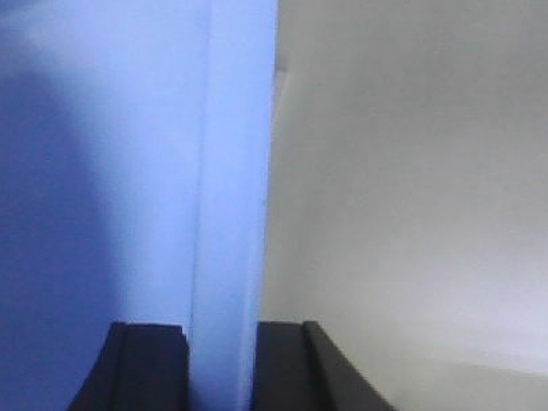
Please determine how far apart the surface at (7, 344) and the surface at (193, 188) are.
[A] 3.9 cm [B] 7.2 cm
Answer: [B] 7.2 cm
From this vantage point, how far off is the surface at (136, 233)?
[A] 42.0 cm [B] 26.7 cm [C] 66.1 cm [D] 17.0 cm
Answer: [D] 17.0 cm
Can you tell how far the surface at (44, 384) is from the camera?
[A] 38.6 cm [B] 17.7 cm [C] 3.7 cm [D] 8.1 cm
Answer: [B] 17.7 cm
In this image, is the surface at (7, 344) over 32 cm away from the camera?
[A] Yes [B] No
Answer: [B] No
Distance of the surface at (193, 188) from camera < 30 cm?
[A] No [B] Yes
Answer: [B] Yes
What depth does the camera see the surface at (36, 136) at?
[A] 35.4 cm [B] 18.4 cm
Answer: [B] 18.4 cm
